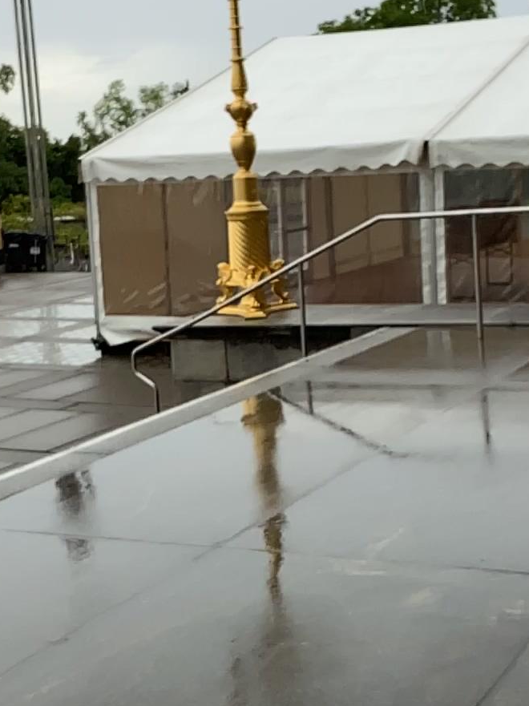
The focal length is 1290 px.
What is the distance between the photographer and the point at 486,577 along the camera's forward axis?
4273 mm

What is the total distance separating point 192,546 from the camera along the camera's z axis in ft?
15.5

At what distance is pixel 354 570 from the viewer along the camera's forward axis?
4.35m

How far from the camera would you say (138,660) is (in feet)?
12.3

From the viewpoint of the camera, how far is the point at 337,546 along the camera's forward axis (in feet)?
15.1
